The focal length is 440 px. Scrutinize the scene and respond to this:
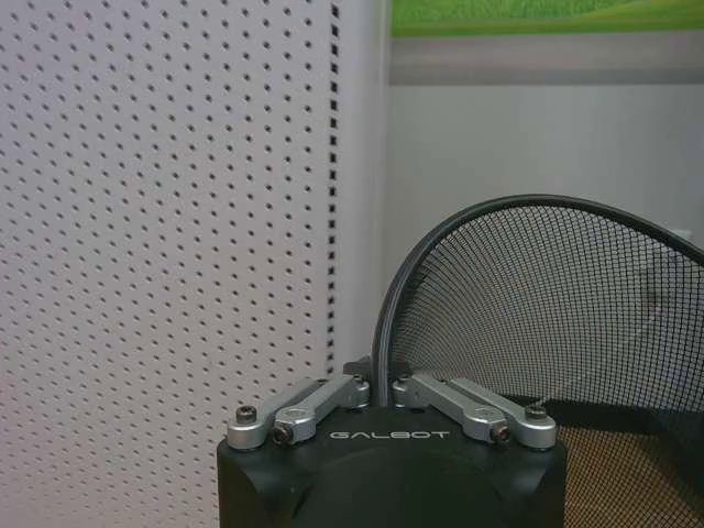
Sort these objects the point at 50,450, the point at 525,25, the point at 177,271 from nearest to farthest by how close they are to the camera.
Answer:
1. the point at 177,271
2. the point at 50,450
3. the point at 525,25

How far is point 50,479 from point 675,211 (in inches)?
41.21

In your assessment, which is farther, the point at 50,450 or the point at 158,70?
the point at 50,450

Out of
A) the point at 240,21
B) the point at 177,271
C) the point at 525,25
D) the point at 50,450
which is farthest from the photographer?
the point at 525,25

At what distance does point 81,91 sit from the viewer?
37.0cm

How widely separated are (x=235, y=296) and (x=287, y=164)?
129mm

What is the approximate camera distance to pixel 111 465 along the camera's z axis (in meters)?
0.46

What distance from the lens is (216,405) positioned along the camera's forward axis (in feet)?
1.40

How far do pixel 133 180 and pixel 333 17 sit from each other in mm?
221

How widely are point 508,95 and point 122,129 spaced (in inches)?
26.47

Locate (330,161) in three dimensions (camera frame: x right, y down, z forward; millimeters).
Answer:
(-18, -92, 366)

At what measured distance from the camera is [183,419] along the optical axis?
43.5cm

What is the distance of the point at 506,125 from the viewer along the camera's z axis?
31.55 inches

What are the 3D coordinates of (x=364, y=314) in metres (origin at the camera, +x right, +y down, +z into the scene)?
(0.012, 0.044, 0.425)

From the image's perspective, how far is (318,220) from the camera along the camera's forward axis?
0.37 metres

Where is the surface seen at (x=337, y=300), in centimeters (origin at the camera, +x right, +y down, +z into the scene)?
(-1.4, 2.8, 39.6)

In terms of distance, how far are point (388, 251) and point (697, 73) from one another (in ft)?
2.04

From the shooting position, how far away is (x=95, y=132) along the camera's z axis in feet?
1.24

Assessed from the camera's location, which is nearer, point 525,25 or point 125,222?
point 125,222

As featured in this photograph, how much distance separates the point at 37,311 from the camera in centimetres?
43.2

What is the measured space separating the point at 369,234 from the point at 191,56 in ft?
0.70

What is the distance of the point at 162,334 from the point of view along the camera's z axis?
1.360ft

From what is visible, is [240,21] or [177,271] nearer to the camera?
[240,21]
